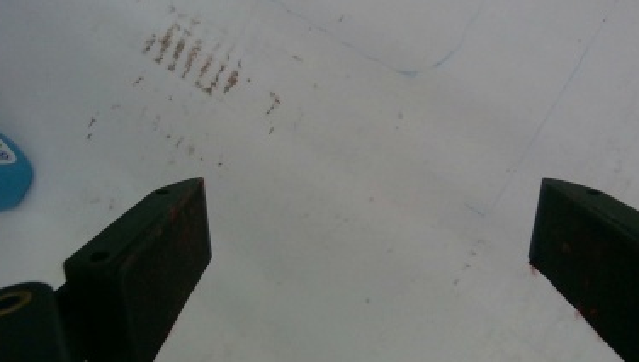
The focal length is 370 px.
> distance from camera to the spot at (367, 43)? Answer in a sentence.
Measured from the camera, the spot at (367, 43) is 25.2 cm away.
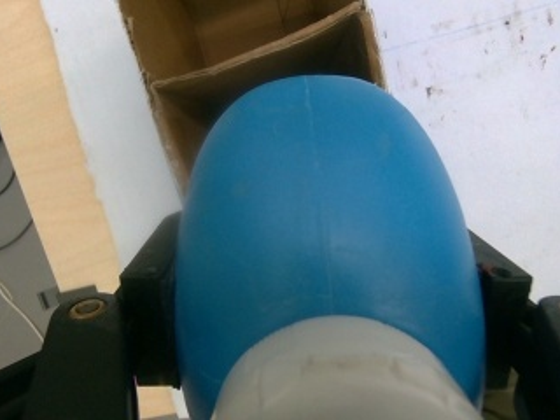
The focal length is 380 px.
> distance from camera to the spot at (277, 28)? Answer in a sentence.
Measured from the camera, the spot at (277, 28) is 30.8 cm away.
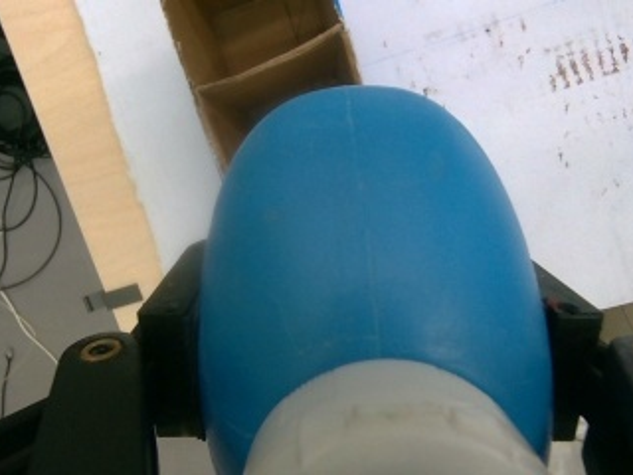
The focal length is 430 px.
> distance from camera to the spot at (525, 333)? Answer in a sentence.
Measured from the camera, the spot at (525, 333) is 7.3 cm away.
